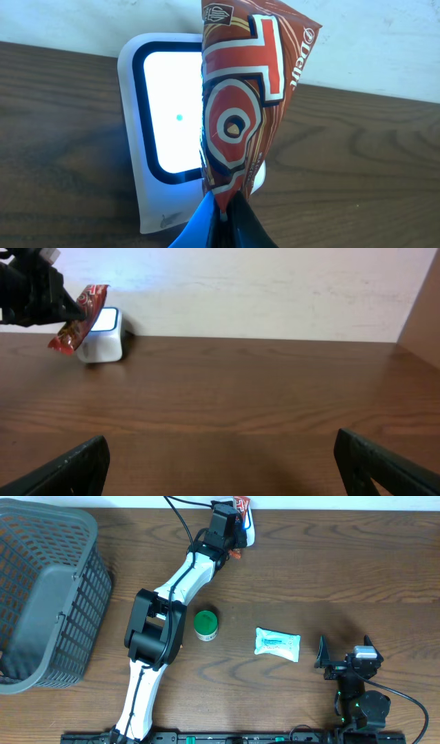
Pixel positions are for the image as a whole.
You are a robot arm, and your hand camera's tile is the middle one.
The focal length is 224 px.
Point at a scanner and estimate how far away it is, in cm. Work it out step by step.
Position in the image: (103, 344)
Edges: (93, 362), (122, 316)
Size in pixels = sqrt((122 - 93)^2 + (362 - 316)^2) = 54 px
Real size ≈ 11.7 cm
Distance = focal length * real size / size in pixels = 224 * 11.7 / 54 = 48.5 cm
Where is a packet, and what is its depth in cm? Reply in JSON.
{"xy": [88, 315], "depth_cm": 40.7}
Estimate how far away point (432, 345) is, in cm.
52.6
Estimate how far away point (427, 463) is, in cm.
28.6
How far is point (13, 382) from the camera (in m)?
0.41
